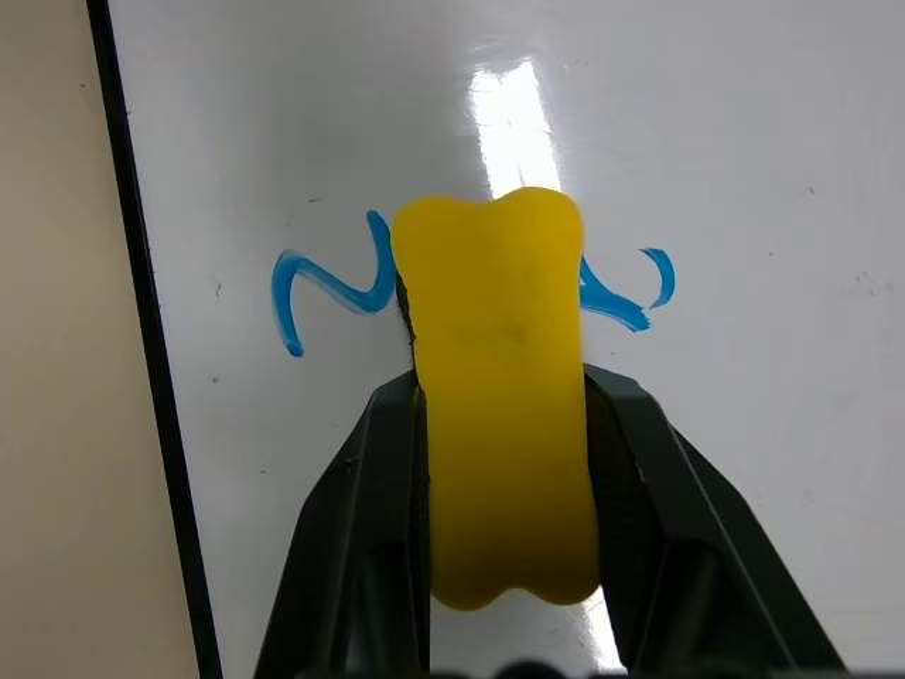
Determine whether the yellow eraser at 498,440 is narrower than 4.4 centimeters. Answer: yes
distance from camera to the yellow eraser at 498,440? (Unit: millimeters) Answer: 82 millimeters
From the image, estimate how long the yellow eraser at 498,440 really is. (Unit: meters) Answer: 0.058 meters
